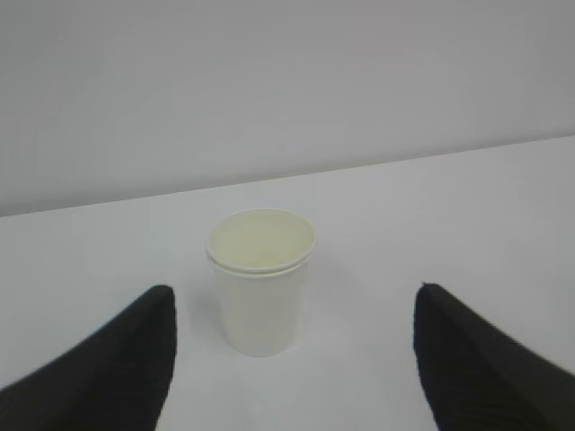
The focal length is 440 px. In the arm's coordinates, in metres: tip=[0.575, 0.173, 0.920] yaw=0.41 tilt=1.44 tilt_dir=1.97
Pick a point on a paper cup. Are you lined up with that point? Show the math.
Paper cup: pixel (261, 281)
Where the gripper would land if lowered vertically: below the picture
Offset right in the picture ≈ -0.014 m
Offset up in the picture ≈ 0.122 m
Picture right, in the arm's axes = (cos(yaw), sin(yaw)) = (cos(0.41), sin(0.41)) = (0.917, 0.399)
Picture up, in the arm's axes = (-sin(yaw), cos(yaw)) = (-0.399, 0.917)
Move = offset right × picture right + offset up × picture up = -0.014 × (0.917, 0.399) + 0.122 × (-0.399, 0.917) = (-0.062, 0.106) m
New position = tip + move = (0.575, 0.173) + (-0.062, 0.106) = (0.513, 0.279) m
Length of the move = √((-0.062)² + 0.106²) = 0.123 m
Lined up (within 0.02 m)? 0.123 ≥ 0.02, so no
